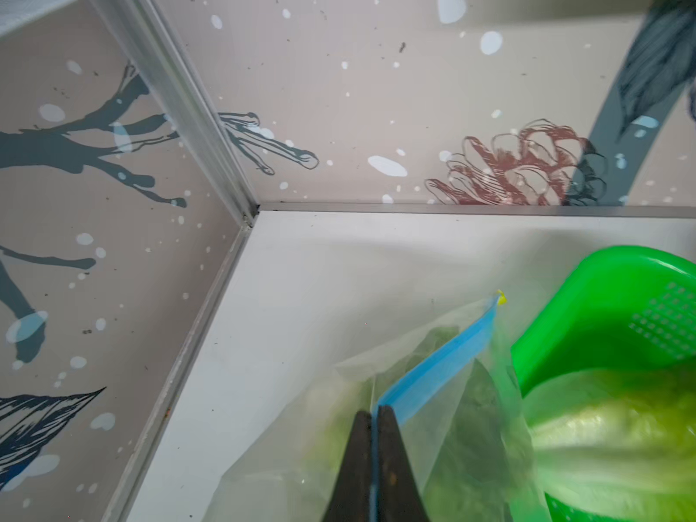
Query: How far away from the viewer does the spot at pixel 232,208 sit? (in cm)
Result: 54.1 centimeters
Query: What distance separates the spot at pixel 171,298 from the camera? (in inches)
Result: 17.1 inches
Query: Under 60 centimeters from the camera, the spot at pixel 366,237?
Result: yes
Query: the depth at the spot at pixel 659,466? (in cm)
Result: 17.9 centimeters
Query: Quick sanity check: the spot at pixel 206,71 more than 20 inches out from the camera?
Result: no
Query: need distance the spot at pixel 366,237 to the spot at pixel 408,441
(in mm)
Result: 338 millimeters
